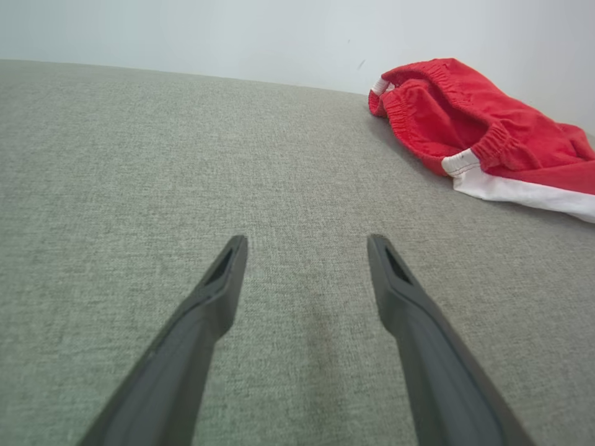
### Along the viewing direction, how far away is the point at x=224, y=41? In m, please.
Estimated at 0.471m.

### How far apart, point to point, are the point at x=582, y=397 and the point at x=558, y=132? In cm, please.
I get 19.9cm.

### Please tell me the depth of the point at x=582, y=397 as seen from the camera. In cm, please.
Estimated at 12.8cm.

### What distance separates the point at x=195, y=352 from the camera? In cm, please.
Looks like 6.9cm.

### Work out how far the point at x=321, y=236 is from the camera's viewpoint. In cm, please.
It's roughly 16.7cm from the lens.

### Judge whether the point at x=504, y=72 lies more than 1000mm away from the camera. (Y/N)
N

